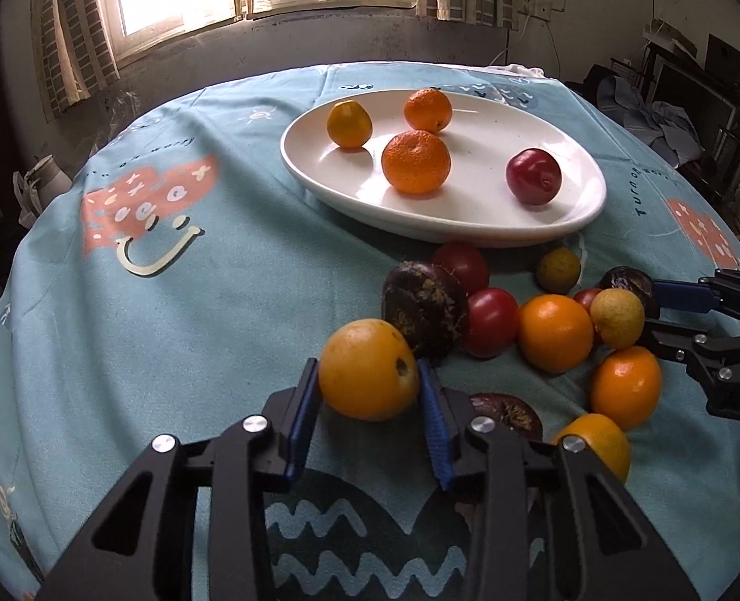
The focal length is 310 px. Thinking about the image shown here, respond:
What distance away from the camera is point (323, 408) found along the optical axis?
0.122 meters

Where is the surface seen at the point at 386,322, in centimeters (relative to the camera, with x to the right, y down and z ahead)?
(0.6, 0.8, 11.6)

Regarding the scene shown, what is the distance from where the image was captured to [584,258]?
16.7cm

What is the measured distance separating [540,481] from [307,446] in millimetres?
69

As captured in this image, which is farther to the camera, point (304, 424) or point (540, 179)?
point (540, 179)

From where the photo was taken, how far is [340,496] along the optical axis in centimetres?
10.0

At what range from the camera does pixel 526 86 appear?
0.364 meters

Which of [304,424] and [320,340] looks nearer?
[304,424]

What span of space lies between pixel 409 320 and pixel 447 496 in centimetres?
7.1

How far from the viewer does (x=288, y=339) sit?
0.462 ft

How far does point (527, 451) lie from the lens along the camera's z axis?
71 mm

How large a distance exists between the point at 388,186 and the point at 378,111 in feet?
0.429

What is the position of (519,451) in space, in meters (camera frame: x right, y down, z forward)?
(0.037, 0.038, 0.065)

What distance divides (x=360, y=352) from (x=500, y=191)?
0.554 feet

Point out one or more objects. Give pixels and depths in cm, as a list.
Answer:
- yellow-orange fruit [361, 378]: 10.0 cm

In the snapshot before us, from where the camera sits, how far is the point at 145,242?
17.9cm

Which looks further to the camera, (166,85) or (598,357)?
(166,85)

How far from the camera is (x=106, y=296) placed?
0.471 feet
